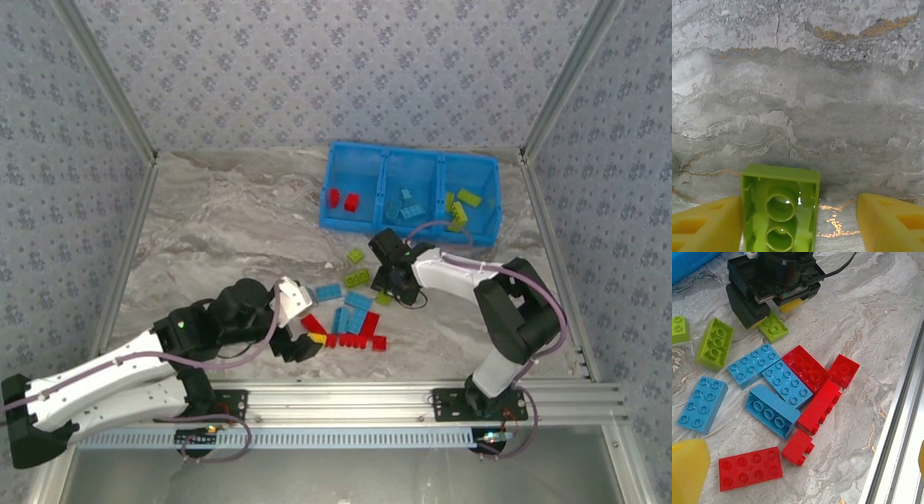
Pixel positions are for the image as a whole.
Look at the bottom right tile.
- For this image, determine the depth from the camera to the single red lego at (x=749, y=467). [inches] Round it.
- ~10 inches
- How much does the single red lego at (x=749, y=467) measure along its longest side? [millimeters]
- ~64 millimeters
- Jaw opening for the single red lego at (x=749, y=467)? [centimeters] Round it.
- ~3 centimeters
